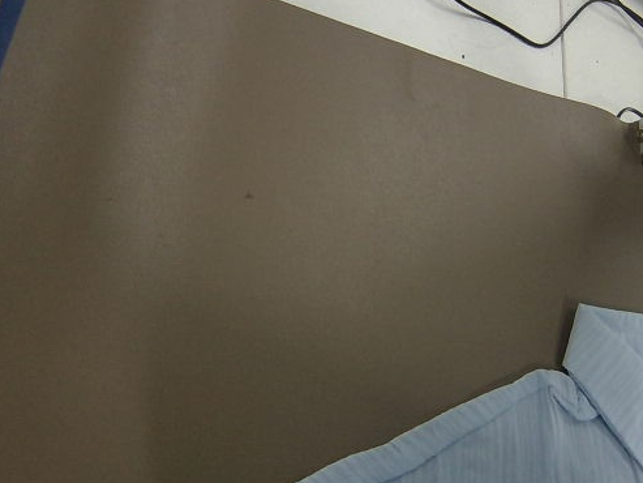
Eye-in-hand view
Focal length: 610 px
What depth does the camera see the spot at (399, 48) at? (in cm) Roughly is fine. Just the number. 35
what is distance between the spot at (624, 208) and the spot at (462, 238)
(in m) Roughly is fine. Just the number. 0.13
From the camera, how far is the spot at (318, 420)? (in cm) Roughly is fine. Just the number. 27
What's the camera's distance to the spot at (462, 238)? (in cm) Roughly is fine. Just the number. 32
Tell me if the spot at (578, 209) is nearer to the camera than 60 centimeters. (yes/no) Yes
